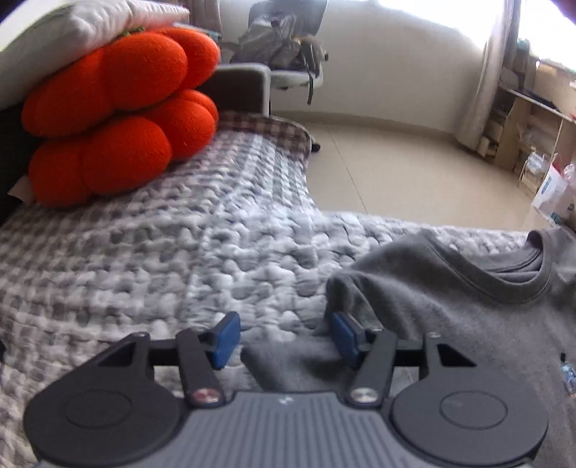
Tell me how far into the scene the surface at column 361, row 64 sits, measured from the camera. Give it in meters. 1.65 meters
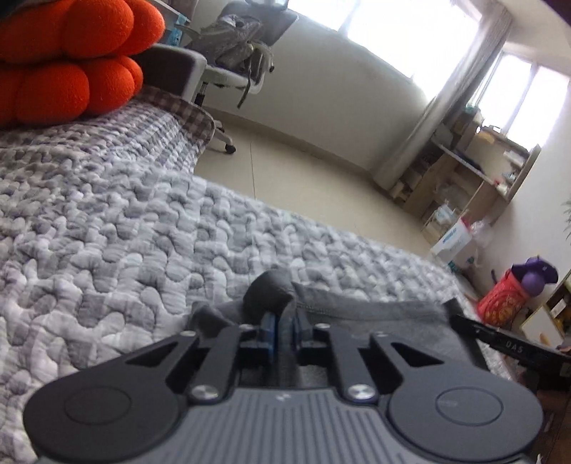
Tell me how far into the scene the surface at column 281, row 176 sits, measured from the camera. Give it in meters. 1.54 meters
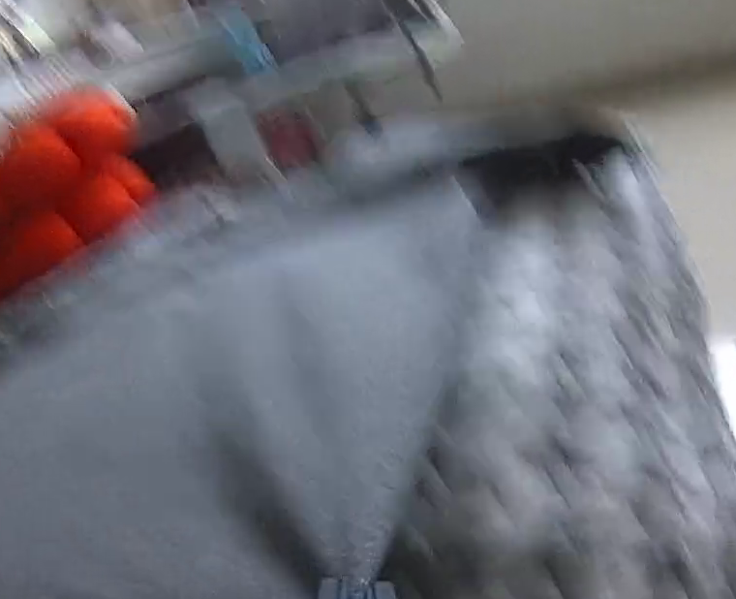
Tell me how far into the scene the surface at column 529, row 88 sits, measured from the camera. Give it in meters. 2.52 meters
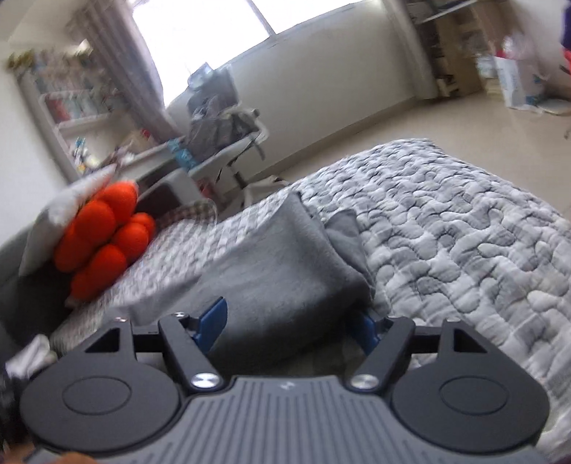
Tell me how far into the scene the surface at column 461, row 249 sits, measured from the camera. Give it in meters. 0.15 meters
